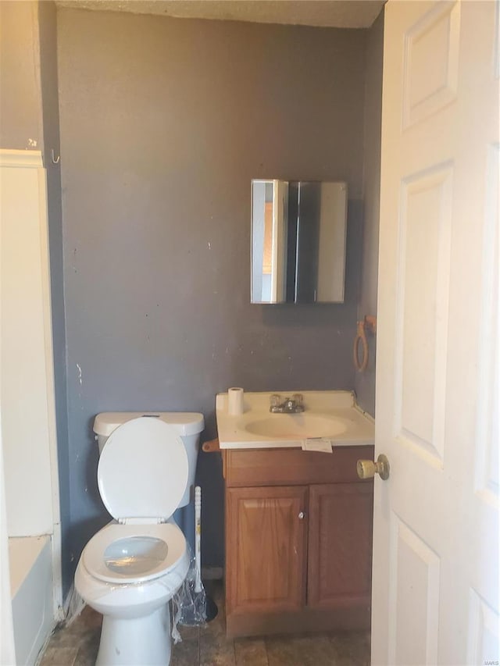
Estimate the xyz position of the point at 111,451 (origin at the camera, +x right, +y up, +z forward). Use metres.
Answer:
(-0.56, -0.48, 2.03)

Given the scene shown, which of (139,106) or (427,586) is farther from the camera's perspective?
(139,106)

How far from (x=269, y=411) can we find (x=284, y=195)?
36.8 inches

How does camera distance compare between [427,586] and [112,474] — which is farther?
[112,474]

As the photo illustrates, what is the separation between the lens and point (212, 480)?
2.33 m

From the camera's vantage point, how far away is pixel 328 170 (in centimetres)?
224

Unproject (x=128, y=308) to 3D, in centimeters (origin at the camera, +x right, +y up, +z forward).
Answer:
(-54, 11, 223)

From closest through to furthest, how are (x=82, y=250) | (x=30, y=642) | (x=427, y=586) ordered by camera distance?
(x=427, y=586), (x=30, y=642), (x=82, y=250)

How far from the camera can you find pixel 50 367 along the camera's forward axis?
79.3 inches

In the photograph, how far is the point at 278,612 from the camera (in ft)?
6.43

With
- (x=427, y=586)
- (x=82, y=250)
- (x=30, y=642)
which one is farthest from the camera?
(x=82, y=250)

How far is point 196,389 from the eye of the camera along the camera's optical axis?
2.29 m

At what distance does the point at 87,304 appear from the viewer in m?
2.21

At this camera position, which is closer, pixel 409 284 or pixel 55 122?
pixel 409 284

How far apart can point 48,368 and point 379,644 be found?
1.50m

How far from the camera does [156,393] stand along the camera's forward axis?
228 centimetres

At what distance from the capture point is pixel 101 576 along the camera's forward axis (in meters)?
1.67

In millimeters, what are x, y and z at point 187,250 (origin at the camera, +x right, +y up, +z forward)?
(-276, 368, 2227)

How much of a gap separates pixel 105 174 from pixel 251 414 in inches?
47.9

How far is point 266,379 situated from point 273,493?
58 cm

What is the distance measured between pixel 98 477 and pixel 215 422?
563 millimetres

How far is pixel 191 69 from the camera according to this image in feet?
7.01

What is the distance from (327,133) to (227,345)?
1.04 metres
